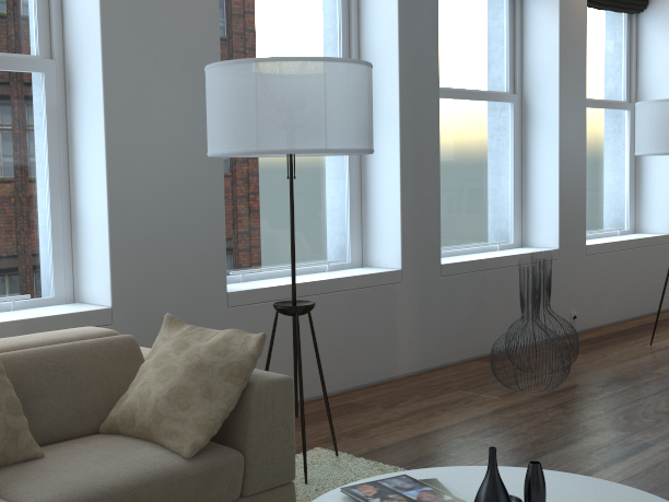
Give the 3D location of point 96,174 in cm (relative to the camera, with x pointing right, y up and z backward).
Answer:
(-111, 36, -452)

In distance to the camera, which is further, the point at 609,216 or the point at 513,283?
the point at 609,216

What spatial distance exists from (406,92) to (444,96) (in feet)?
2.86

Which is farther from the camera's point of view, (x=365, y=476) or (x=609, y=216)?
(x=609, y=216)

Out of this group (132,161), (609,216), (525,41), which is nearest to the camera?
(132,161)

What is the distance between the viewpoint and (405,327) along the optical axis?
6.06 metres

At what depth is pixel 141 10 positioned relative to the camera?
456 cm

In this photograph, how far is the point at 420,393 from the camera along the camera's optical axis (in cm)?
561

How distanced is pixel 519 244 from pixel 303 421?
3939mm

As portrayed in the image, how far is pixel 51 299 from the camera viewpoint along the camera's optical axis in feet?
15.3

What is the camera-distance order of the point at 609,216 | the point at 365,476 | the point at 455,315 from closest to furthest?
the point at 365,476 → the point at 455,315 → the point at 609,216

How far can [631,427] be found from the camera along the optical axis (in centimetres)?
481

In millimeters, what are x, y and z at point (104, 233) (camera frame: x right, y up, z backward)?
(-1074, 82, -4514)

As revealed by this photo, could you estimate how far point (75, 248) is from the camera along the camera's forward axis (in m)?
4.70

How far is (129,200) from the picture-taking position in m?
4.56

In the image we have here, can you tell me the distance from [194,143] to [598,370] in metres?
3.02

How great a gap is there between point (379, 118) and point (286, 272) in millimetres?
1145

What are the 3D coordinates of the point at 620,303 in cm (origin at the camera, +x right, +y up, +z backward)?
(236, -43, -804)

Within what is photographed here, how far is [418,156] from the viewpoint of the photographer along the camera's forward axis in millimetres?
6074

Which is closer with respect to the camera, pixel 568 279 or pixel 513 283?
pixel 513 283

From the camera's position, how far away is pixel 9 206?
4.48 metres

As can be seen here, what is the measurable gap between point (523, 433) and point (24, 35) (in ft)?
9.99

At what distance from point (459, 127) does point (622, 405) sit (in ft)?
8.14
